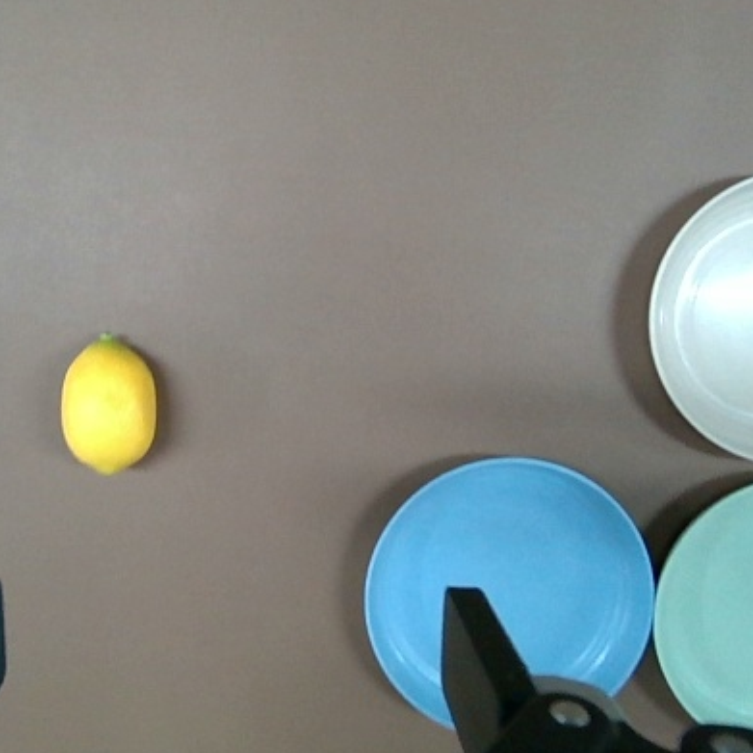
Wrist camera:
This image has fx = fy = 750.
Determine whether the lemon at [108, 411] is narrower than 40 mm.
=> No
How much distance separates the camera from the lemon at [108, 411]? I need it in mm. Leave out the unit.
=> 477
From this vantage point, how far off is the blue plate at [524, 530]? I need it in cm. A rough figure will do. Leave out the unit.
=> 52
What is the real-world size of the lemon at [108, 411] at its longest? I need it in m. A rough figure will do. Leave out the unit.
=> 0.09
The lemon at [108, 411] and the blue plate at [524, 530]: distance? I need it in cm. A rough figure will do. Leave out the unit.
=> 30
